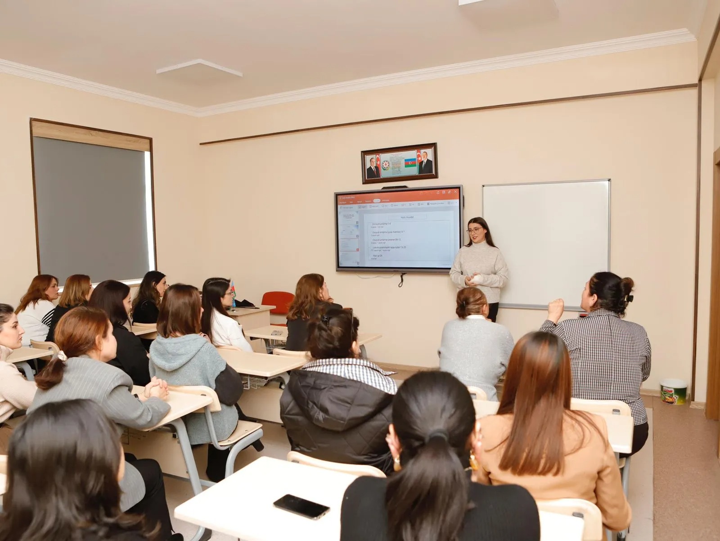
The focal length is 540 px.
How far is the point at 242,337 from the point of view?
371cm

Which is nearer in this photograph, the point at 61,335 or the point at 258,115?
the point at 61,335

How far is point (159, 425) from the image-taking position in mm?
2213

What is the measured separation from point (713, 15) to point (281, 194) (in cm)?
435

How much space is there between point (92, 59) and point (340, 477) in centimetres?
478

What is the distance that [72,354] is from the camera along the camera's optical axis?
222 cm

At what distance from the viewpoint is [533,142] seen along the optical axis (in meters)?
4.96

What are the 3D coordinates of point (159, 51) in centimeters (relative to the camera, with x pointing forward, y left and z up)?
(475, 175, 191)

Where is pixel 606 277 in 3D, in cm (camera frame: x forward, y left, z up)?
(263, -119, -3)

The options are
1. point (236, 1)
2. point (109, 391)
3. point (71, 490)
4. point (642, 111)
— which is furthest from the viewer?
point (642, 111)

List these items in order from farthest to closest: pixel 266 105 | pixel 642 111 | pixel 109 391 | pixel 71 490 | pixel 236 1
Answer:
pixel 266 105 → pixel 642 111 → pixel 236 1 → pixel 109 391 → pixel 71 490

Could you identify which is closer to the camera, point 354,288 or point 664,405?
point 664,405

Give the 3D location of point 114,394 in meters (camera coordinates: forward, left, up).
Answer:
(2.07, 0.94, -0.47)

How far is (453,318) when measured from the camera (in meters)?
5.40

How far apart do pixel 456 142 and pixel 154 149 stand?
348 centimetres

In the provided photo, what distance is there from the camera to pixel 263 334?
4320mm

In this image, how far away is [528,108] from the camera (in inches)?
195

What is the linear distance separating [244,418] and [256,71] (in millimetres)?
3380

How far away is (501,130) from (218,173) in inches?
139

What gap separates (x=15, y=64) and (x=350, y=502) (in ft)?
18.0

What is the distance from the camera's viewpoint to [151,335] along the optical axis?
4.53m

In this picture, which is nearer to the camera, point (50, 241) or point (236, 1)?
point (236, 1)

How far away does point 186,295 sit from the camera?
2822 mm
